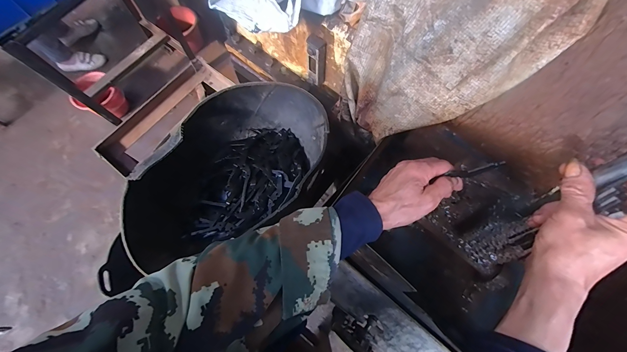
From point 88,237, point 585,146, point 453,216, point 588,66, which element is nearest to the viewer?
point 588,66

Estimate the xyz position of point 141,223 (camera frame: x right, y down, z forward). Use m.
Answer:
(-0.366, 0.101, 0.573)

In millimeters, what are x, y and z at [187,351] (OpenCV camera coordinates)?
(-109, 153, 234)

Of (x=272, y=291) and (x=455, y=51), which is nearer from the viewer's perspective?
(x=272, y=291)

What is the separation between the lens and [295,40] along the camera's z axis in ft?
1.83

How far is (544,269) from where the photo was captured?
0.26m

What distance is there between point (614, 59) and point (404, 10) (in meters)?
0.22

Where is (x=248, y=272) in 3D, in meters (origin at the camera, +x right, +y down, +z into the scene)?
(-0.070, 0.104, 0.290)

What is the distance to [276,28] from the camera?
1.348ft

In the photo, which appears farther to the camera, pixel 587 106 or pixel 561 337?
pixel 587 106

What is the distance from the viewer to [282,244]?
0.991 ft

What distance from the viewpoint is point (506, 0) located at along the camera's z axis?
28.3 centimetres

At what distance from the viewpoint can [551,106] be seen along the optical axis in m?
0.31

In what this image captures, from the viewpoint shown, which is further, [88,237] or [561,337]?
[88,237]

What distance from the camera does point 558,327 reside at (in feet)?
0.79

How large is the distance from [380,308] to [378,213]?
0.27 m

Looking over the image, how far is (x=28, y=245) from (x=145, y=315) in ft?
5.71

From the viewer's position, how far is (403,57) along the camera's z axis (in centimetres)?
35.1

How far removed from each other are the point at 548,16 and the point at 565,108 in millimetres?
108

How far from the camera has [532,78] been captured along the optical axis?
30.9 cm

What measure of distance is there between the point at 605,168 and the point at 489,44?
17.1cm

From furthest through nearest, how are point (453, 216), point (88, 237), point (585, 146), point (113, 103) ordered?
point (113, 103) → point (88, 237) → point (453, 216) → point (585, 146)

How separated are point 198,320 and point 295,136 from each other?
0.49m
